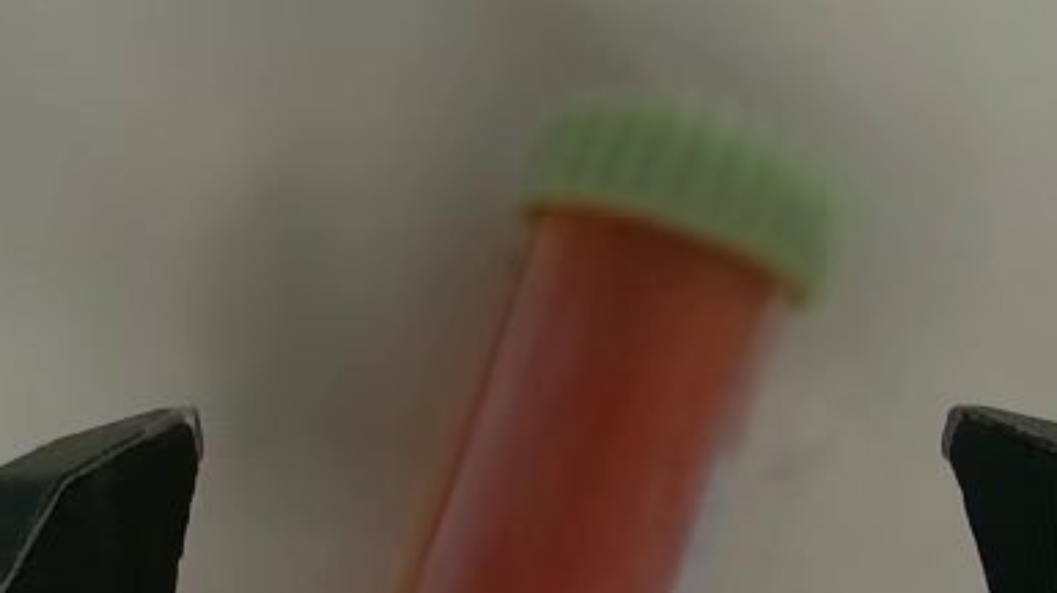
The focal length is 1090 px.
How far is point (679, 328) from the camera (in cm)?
11.9
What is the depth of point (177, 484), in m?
0.09
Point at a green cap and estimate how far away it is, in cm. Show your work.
Position in the image: (660, 163)
Edges: (544, 135), (827, 232)
Apparent span = sqrt((827 - 544)^2 + (232 - 135)^2) = 299 px
True span: about 3.6 cm
Depth = focal length * true span / apparent span = 1090 * 3.6 / 299 = 13.1 cm
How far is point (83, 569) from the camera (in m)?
0.07
